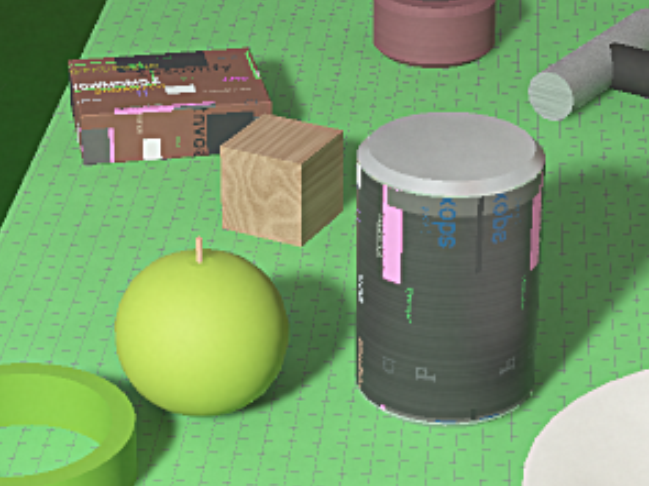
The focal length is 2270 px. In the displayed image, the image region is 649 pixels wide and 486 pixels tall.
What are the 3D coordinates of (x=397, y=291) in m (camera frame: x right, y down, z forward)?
(0.028, 0.019, 0.889)

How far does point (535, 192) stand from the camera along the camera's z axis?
88.3 centimetres

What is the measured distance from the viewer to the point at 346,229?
1074mm

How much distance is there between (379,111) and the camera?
1198 millimetres

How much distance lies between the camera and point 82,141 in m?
1.13

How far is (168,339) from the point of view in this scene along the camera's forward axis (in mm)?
886

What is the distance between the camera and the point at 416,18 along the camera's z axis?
1235mm

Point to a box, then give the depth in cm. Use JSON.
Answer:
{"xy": [163, 104], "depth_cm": 113.7}

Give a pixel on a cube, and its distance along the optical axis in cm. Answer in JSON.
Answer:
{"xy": [282, 179], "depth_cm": 104.7}

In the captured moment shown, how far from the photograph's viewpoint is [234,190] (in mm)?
1062

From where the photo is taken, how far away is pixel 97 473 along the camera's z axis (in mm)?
846
